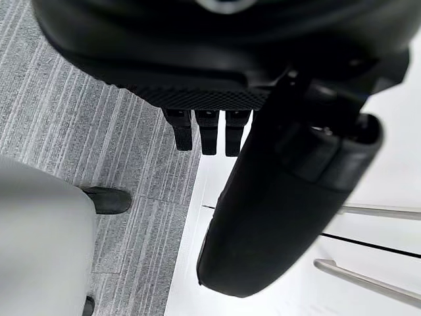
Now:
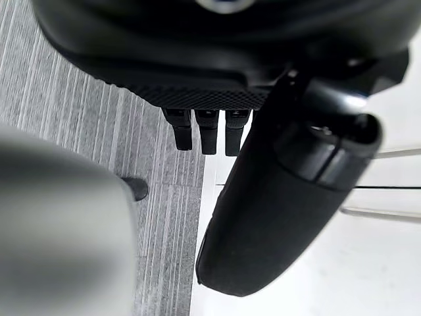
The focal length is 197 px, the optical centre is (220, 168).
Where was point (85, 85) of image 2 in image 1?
[82, 92]
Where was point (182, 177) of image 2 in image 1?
[169, 193]
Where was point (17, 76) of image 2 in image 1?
[14, 77]
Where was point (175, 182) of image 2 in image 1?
[162, 198]
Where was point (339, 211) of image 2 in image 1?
[313, 261]
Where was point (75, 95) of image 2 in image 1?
[70, 100]
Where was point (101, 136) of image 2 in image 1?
[90, 144]
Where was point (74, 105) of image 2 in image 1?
[68, 110]
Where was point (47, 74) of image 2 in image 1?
[45, 78]
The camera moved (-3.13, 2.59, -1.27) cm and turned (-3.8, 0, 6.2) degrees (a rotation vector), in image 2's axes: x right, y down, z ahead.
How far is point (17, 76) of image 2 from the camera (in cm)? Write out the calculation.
Match in image 1: (14, 77)
Lens distortion: too large to triangulate
Depth by eye: about 46.5 cm
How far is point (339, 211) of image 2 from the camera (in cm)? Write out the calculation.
Match in image 1: (313, 261)
Lens distortion: small
Without the rotation = (313, 261) rotated by (3.8, 0, -6.2) degrees = (319, 235)
Shift in y = 235 - 211 = 24 px
Pixels from centre = 235 - 168 = 67 px
Depth = (focal length * move down - pixels from centre * move ahead) / shift = (197 * 2.59 - 67 * (-1.27)) / 24 = (510.23 - (-85.09)) / 24 = 595.32 / 24 = 24.8 cm
